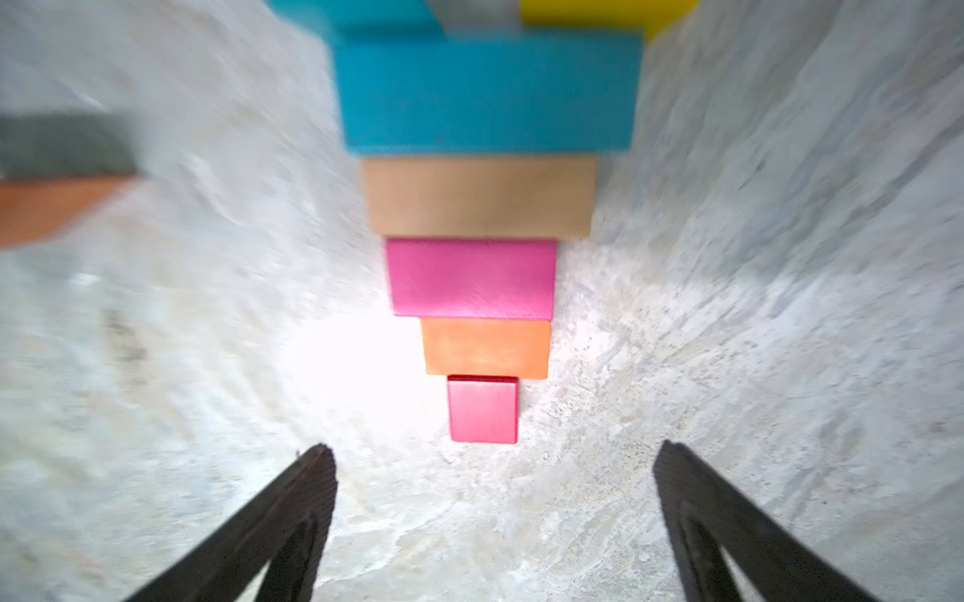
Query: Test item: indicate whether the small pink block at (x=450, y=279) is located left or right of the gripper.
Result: Left.
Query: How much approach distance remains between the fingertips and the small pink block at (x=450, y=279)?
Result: 44 mm.
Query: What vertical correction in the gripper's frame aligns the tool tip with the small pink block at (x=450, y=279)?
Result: Up by 41 mm.
